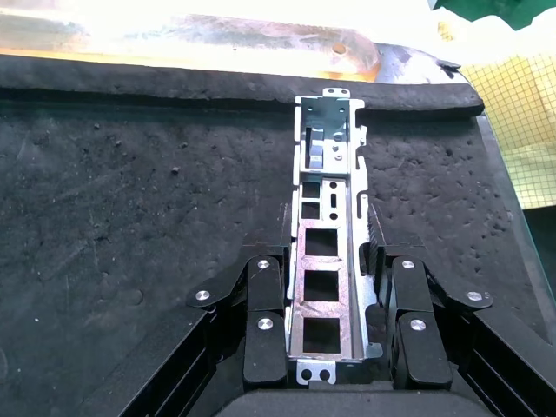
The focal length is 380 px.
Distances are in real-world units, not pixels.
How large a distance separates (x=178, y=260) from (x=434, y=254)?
0.120m

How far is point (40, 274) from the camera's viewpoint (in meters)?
0.157

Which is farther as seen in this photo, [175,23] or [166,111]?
[175,23]

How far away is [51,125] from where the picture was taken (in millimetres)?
190

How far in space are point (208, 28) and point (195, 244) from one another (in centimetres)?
13.6

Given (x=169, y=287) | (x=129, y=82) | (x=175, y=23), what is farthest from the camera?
(x=175, y=23)

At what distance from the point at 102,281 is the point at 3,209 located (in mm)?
54

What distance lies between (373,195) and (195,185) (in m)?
0.089

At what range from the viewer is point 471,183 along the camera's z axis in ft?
0.665

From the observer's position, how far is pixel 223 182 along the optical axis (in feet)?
0.611

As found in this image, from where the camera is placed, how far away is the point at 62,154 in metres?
0.184

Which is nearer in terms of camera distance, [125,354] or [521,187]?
[125,354]

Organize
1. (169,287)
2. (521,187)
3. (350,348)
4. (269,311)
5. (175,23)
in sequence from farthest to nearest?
(521,187), (175,23), (169,287), (350,348), (269,311)

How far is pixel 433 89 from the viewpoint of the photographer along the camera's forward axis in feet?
0.726

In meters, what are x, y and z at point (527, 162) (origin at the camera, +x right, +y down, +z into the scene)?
(0.205, -0.038, 0.293)

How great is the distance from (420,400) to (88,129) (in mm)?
187

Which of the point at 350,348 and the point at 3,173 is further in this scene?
the point at 3,173

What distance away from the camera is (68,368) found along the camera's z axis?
0.469ft

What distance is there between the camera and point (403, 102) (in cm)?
21.5

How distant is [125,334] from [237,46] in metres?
0.165

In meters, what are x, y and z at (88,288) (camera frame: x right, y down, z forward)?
(-0.075, 0.032, 0.157)

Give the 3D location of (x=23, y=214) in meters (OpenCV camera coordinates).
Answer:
(-0.107, 0.002, 0.168)

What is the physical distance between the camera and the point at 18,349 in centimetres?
14.4
